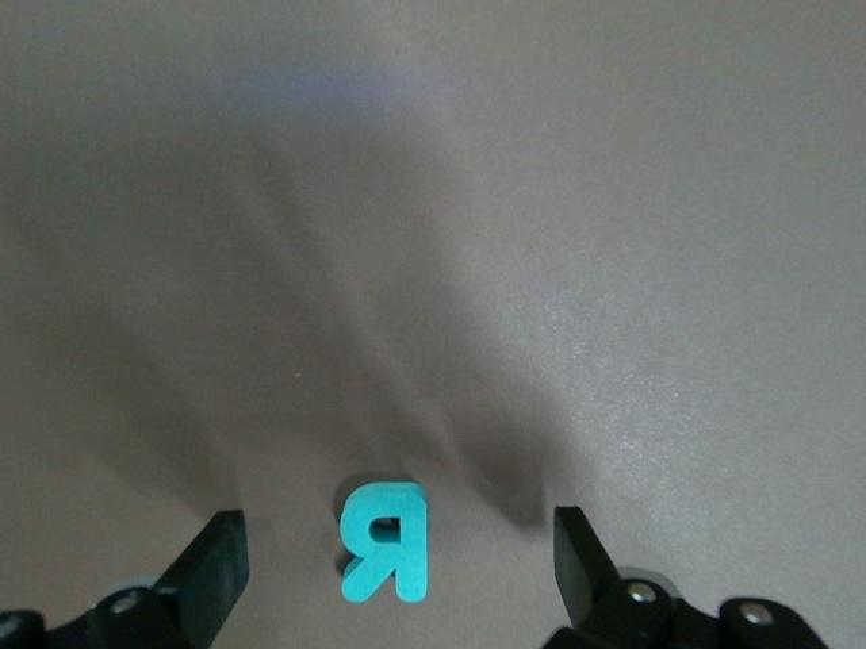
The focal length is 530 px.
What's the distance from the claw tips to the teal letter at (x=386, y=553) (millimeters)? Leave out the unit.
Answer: 15
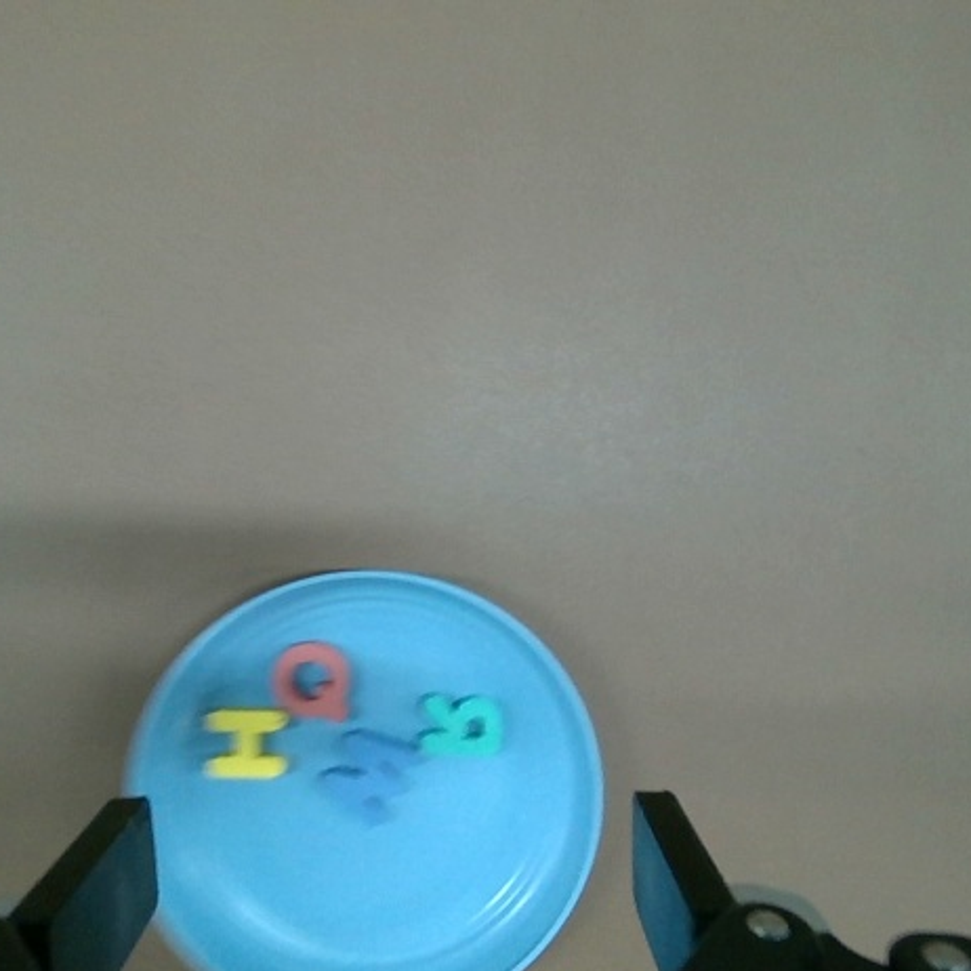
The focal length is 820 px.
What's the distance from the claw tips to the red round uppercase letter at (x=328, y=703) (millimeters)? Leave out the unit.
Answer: 194
